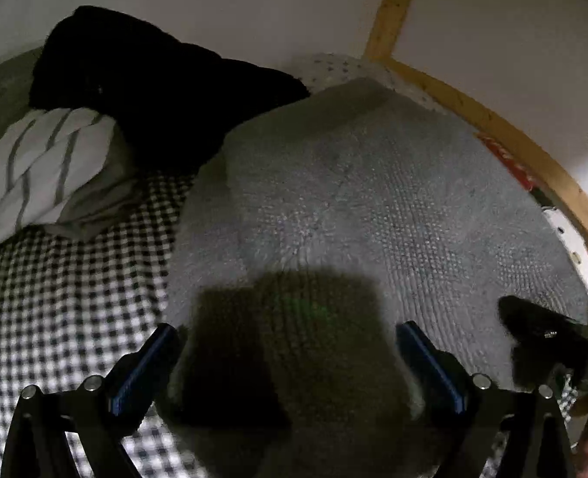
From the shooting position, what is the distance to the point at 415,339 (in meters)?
0.089

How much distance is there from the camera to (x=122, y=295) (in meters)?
0.193

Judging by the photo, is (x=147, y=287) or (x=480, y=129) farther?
(x=480, y=129)

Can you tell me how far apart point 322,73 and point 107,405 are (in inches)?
34.80

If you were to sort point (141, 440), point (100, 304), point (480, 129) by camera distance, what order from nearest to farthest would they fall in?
point (141, 440) → point (100, 304) → point (480, 129)

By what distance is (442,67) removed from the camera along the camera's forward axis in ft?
2.193

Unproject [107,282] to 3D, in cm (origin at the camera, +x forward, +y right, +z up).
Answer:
(19.5, -16.8, -3.7)

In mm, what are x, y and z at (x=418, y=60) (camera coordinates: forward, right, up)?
(742, 460, 662)

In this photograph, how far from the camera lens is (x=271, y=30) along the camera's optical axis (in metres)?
0.649

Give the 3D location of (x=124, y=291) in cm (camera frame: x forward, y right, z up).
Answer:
(19.6, -14.8, -4.4)

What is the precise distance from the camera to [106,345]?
0.528 ft

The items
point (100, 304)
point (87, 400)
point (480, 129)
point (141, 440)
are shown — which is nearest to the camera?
point (87, 400)

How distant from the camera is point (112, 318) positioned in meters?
0.178

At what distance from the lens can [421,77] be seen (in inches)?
29.59

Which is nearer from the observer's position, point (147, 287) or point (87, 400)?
point (87, 400)

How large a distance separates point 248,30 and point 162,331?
869 mm

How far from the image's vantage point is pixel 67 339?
5.83 inches

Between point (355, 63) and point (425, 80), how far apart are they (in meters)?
0.259

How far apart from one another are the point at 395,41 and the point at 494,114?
51.3cm

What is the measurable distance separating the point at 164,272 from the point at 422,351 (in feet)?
0.708

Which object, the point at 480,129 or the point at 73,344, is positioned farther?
the point at 480,129

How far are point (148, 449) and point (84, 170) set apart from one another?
0.233 m

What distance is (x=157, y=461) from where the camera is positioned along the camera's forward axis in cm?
11.4
